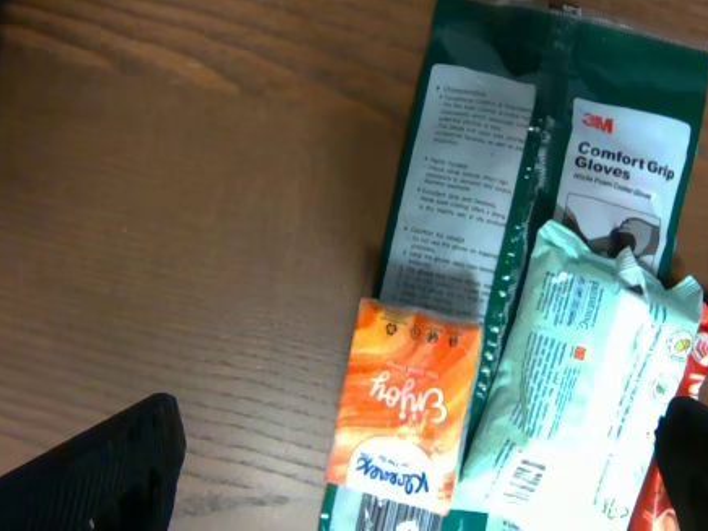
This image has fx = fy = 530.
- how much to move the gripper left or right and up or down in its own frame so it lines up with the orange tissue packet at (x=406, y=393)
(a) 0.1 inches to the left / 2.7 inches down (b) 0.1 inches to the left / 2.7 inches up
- (a) 0.1 inches to the left / 2.7 inches down
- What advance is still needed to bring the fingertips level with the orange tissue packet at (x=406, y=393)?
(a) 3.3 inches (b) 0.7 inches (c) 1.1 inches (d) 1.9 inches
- (a) 3.3 inches
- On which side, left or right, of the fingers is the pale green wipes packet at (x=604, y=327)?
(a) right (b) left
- (a) right
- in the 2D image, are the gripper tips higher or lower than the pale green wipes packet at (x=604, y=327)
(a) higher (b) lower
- (b) lower
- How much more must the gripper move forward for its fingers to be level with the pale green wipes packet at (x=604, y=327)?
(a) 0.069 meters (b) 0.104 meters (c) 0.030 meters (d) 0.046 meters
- (b) 0.104 meters
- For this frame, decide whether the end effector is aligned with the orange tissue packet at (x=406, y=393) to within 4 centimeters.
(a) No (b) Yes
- (a) No
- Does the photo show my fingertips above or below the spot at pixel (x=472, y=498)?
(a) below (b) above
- (b) above
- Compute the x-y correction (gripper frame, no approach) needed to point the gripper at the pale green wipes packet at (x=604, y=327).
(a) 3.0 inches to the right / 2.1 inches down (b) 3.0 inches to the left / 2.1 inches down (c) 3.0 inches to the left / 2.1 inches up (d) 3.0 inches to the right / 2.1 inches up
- (a) 3.0 inches to the right / 2.1 inches down
